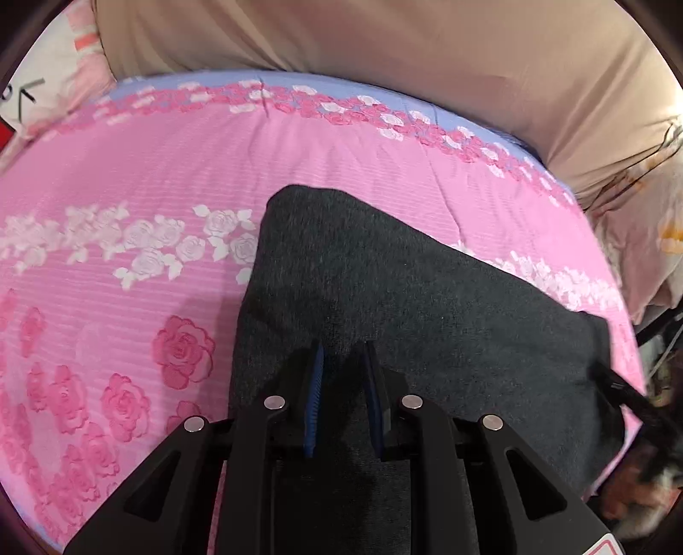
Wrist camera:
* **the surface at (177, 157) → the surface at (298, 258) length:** 8.1 inches.
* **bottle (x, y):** Bottle not visible.
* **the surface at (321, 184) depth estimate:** 9.1 inches.
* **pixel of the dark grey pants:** (405, 299)
